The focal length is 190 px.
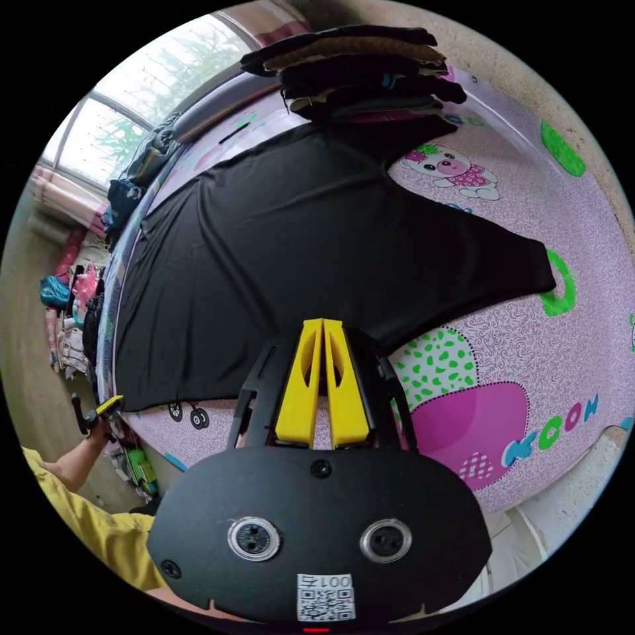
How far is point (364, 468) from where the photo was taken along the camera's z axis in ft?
0.143

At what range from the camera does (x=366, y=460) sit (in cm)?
4.5

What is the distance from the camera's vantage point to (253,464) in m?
0.043
